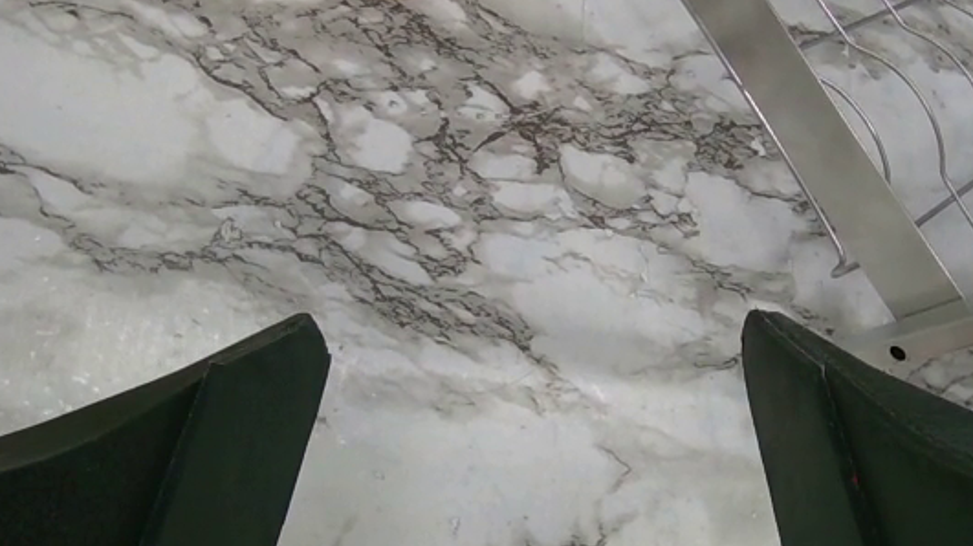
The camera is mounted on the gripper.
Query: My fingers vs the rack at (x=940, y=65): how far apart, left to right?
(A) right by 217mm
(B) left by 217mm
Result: A
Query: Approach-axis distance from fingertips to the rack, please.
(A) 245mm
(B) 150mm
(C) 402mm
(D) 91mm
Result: A
